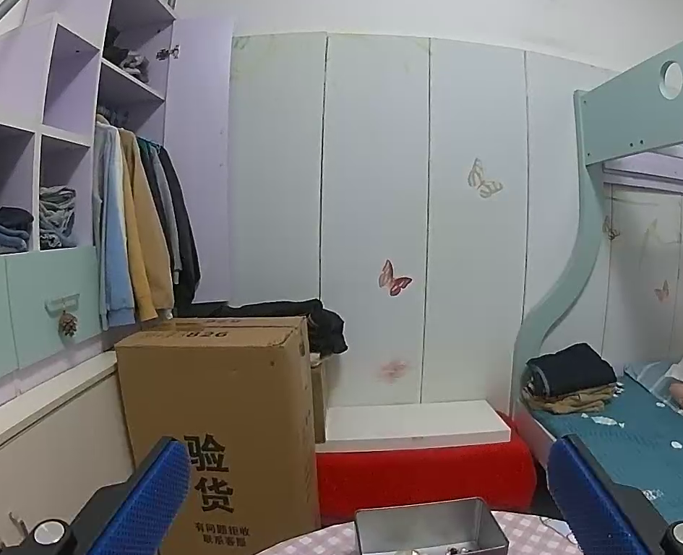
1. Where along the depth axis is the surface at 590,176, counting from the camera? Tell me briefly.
Somewhere near 158.9 centimetres.
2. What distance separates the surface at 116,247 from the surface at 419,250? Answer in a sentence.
I get 107.0 centimetres.
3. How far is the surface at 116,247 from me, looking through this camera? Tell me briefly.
Looks like 110.0 centimetres.
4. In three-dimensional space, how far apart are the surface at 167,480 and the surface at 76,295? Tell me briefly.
Best guess: 109.1 centimetres.
